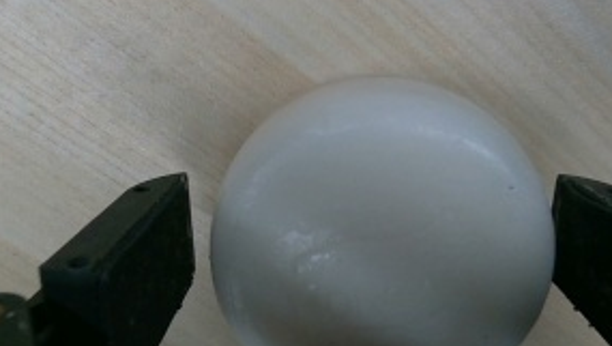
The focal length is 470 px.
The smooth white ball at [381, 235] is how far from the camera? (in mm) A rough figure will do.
73
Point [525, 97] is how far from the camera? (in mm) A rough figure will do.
111
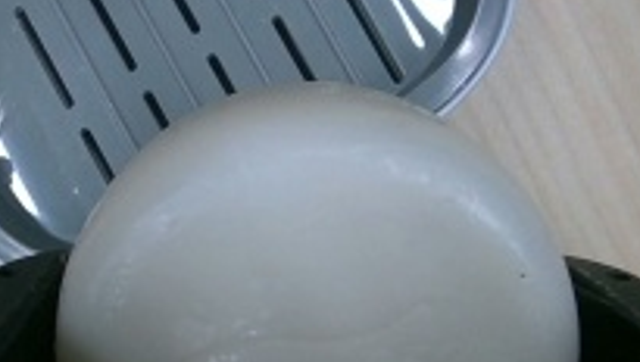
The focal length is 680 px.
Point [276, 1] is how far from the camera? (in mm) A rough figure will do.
176
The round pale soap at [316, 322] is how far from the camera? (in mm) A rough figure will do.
74
